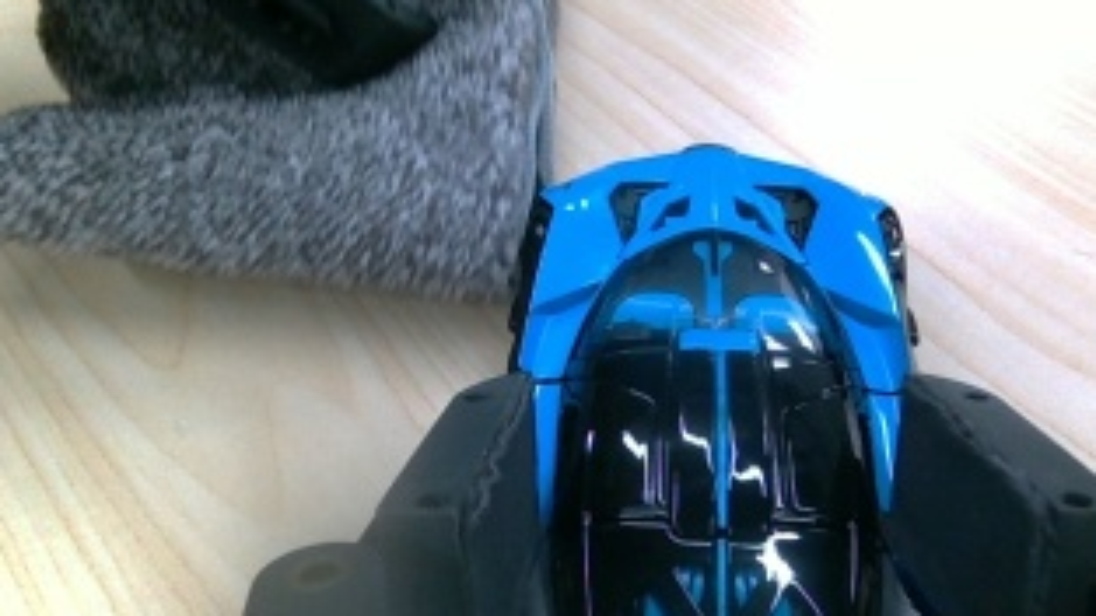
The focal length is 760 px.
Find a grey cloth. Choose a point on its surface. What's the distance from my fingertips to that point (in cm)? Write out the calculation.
Where the fingertips would meet: pixel (709, 450), depth ≈ 11.2 cm
Grey cloth: pixel (257, 166), depth ≈ 13.4 cm
Forward = object depth - fingertip depth = 13.4 - 11.2 = 2.2 cm
Right of the fingertips ≈ -7.9 cm
Down from the fingertips ≈ -4.9 cm
Total distance = √(forward² + right² + down²) = √(2.2² + (-7.9)² + (-4.9)²) = 9.6 cm
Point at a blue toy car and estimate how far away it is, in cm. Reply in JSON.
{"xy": [716, 271], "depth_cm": 11.5}
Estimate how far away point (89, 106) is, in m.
0.141
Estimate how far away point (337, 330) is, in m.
0.152
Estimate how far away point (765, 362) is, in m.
0.092
